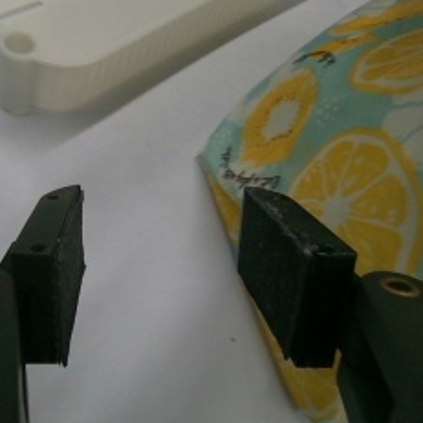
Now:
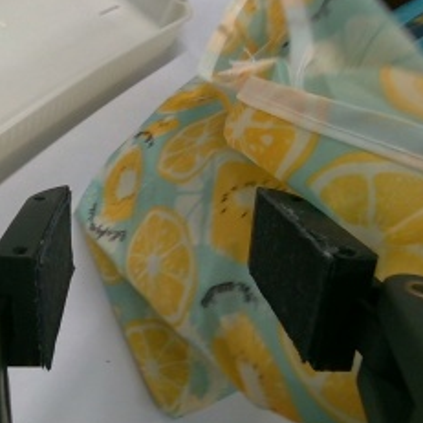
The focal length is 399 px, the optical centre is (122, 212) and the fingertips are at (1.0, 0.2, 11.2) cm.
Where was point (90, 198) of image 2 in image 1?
[222, 141]
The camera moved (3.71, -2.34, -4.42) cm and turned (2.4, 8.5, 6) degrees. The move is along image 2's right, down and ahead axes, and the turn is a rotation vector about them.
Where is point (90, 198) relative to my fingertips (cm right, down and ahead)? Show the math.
Same point in image 1: (222, 141)
Lens distortion: small
Corrected for the turn = (222, 141) rotated by (-2.4, -8.5, -6) degrees = (154, 153)
Disparity in x = 154 - 90 = 64 px
Pixels from centre = 154 - 122 = 32 px
Depth = (focal length * move right - pixels from centre * move ahead) / disparity = (399 * 3.71 - 32 * (-4.42)) / 64 = (1480.29 - (-141.44)) / 64 = 1621.73 / 64 = 25.3 cm
Right of the camera = (x - centre x) * depth / focal length = (90 - 122) * 25.3 / 399 = -2.0 cm
Down from the camera = (y - centre y) * depth / focal length = (198 - 212) * 25.3 / 399 = -0.9 cm
Offset = (right, down, depth) - fingertips = (-2.0, -0.9, 25.3) - (1.0, 0.2, 11.2) = (-3.0, -1.1, 14.1) cm
Would the fingertips close on that exact spot? no
